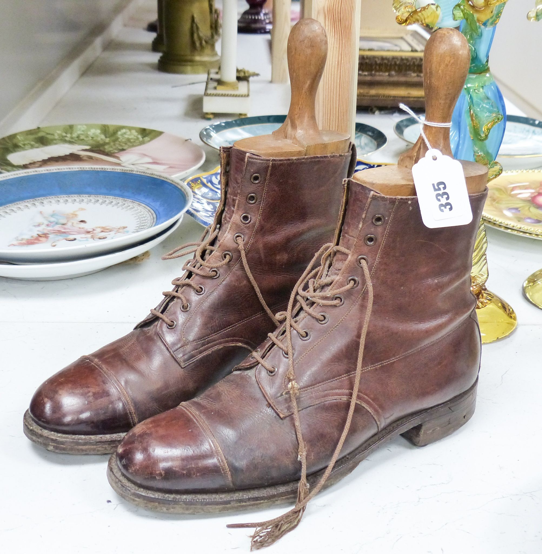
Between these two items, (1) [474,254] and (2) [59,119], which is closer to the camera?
(1) [474,254]

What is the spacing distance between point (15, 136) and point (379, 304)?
1014mm

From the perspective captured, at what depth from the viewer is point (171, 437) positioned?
1.71 ft

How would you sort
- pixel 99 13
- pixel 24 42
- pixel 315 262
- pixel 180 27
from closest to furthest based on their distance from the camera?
1. pixel 315 262
2. pixel 24 42
3. pixel 180 27
4. pixel 99 13

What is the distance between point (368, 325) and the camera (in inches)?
22.0

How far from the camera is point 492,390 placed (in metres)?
0.71

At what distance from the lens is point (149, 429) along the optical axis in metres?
0.53

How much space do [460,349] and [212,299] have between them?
0.81 feet

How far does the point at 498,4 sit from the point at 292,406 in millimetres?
486

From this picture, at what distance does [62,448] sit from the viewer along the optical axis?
574 mm

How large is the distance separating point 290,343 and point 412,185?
0.56ft

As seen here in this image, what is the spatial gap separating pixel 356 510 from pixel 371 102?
136 cm

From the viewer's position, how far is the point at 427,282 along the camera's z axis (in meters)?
0.57

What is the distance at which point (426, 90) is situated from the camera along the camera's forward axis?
54 centimetres

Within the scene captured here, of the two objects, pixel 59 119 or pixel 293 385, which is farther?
pixel 59 119

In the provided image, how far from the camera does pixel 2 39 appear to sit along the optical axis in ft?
4.67

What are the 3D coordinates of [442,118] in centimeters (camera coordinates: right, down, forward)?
(15, -13, 54)

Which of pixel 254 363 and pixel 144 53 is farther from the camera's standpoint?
pixel 144 53

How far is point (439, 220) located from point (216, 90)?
126 centimetres

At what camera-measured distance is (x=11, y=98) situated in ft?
5.03

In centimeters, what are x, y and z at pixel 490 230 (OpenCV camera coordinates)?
(38, -8, 112)

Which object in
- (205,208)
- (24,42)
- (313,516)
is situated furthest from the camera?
(24,42)

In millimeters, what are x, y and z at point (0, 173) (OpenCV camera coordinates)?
(-475, -181, 1124)
